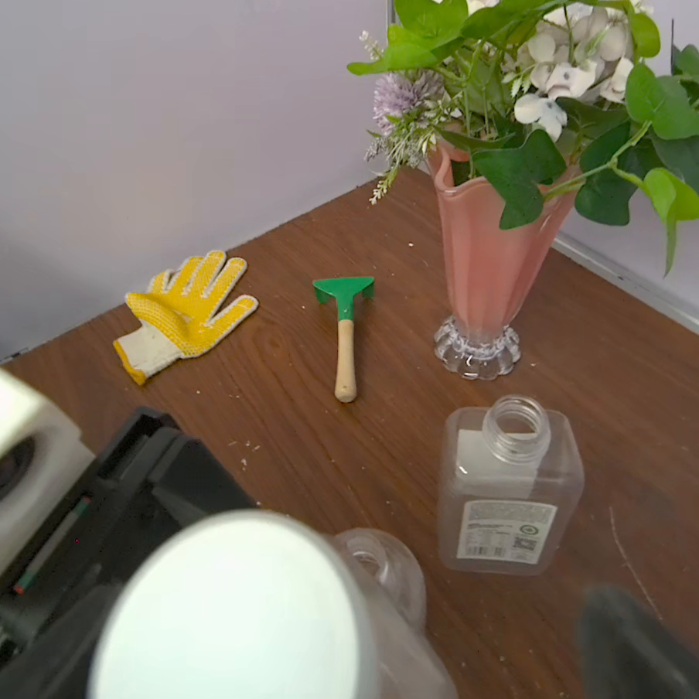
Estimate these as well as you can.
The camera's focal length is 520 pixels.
<question>5 centimeters of clearance, enough for the square labelled bottle?</question>
<answer>no</answer>
<question>Estimate the camera's range to the square labelled bottle. I need it in centimetres. Digits only.</question>
<answer>33.1</answer>
